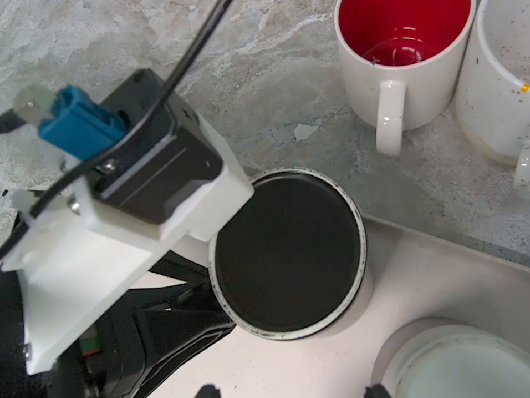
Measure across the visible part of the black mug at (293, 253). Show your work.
Real size: about 7.8 cm
Edge pixels: (244, 328), (339, 186)
Apparent size = sqrt((339 - 244)^2 + (328 - 186)^2) = 171 px
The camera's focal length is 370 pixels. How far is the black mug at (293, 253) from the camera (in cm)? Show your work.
Distance = focal length * real size / apparent size = 370 * 7.8 / 171 = 16.9 cm
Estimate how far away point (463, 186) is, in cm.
26.8
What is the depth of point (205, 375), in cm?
26.5
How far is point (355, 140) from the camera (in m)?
0.299
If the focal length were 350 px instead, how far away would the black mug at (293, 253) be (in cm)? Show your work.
Distance = focal length * real size / apparent size = 350 * 7.8 / 171 = 16.0 cm
